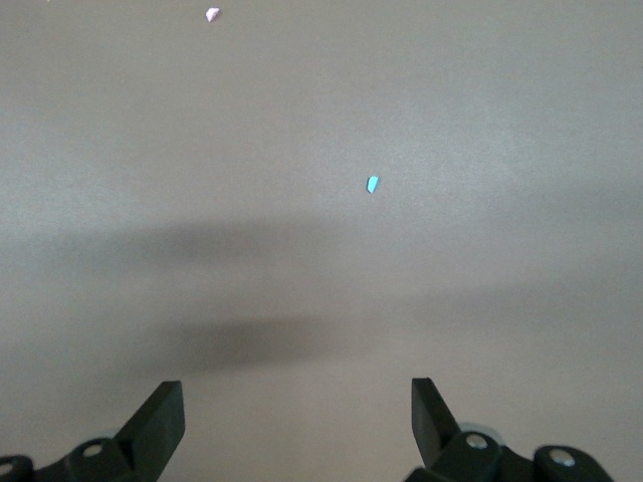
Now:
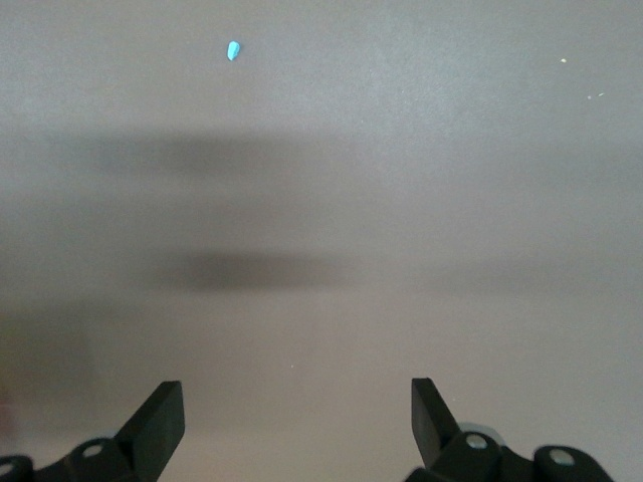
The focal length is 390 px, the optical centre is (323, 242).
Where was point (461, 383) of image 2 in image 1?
out of view
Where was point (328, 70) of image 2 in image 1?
[461, 190]
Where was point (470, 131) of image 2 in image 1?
[603, 228]
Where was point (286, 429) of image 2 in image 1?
out of view
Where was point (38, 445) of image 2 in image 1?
out of view
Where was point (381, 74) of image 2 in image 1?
[511, 188]
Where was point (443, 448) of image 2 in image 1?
on the gripper
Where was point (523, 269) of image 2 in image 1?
out of view
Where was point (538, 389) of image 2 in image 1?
out of view
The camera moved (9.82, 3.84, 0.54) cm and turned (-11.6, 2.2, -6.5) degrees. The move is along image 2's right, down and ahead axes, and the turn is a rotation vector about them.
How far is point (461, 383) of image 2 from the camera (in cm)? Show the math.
Match in image 1: out of view, so can't triangulate
Depth by eye ≈ 37.0 cm
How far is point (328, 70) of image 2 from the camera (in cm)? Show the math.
Match in image 1: (461, 190)
Lens distortion: small
Corrected for the turn = (461, 190) rotated by (11.6, -2.2, 6.5) degrees = (460, 124)
Shift in x = 460 − 328 = 132 px
Pixels from centre = 460 − 323 = 137 px
Depth = (focal length × move right − pixels from centre × move ahead) / shift = (390 × 9.82 − 137 × 0.54) / 132 = (3829.8 − 73.98) / 132 = 3755.82 / 132 = 28.5 cm
